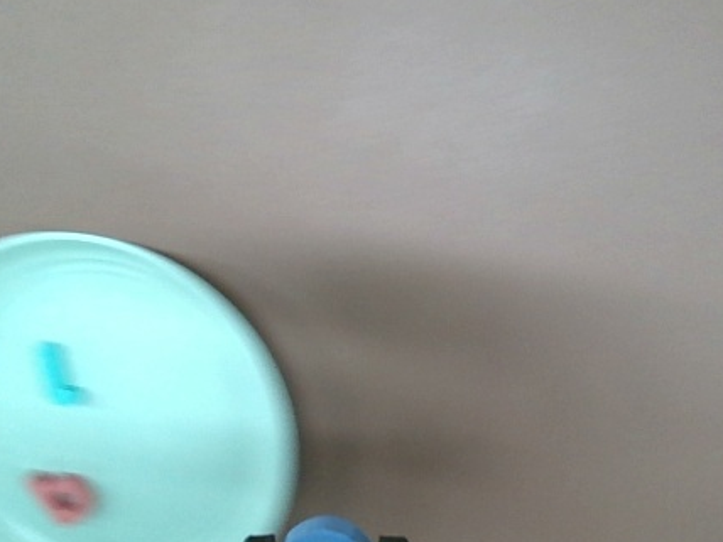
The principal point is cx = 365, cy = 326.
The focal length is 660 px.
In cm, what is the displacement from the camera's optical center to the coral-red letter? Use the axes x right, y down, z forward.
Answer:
(-15.4, 8.8, 33.4)
